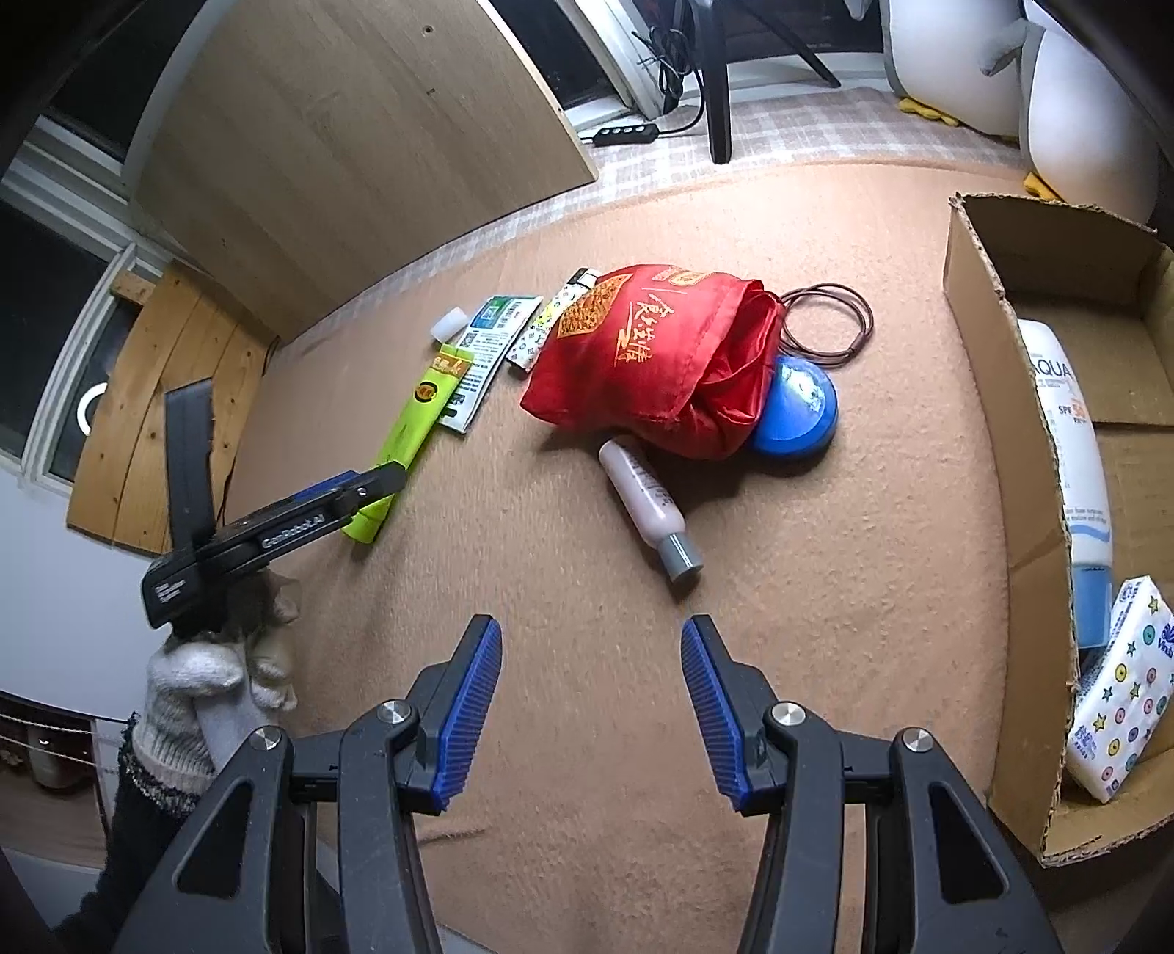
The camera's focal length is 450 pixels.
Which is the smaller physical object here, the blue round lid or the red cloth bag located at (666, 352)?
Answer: blue round lid
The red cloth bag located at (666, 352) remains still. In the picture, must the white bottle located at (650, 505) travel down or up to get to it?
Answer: up
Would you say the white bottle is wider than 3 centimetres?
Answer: Nope
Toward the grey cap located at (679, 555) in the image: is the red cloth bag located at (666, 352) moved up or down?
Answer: down
